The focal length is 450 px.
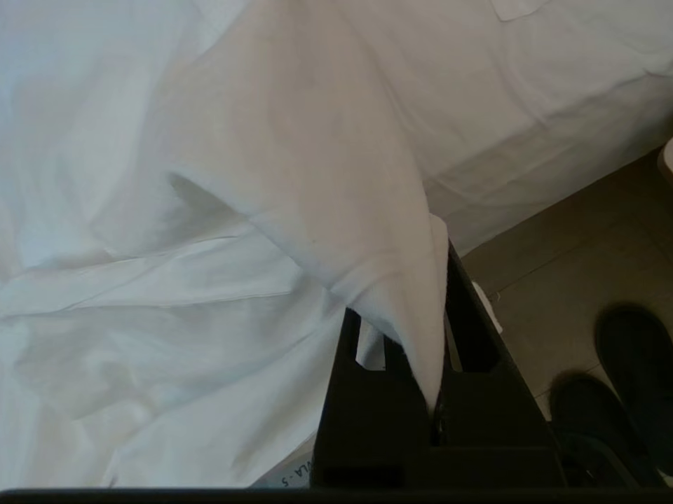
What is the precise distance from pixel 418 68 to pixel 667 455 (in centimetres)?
79.9

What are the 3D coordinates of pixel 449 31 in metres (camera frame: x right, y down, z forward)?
(0.089, -0.174, 0.353)

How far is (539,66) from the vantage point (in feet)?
1.116

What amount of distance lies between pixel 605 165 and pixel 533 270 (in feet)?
1.447

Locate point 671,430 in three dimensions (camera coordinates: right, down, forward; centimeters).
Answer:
(56.8, 30.3, 72.2)

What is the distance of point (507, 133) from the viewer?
355mm

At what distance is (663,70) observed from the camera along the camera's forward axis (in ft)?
1.080

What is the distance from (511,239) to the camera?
0.899 metres

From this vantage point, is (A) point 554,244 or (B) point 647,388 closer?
(B) point 647,388

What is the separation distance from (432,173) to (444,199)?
0.106 ft

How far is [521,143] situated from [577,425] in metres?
0.640

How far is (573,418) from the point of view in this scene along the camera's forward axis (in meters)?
0.793

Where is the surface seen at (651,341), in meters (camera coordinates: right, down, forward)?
(0.553, 0.159, 0.753)

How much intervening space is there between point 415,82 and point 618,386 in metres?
0.718

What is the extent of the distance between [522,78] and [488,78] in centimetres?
2.6

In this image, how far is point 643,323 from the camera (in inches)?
30.24

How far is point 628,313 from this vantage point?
79.0cm

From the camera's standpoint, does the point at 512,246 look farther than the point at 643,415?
Yes

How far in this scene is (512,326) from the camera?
88.3 cm

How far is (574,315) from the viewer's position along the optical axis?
0.844m
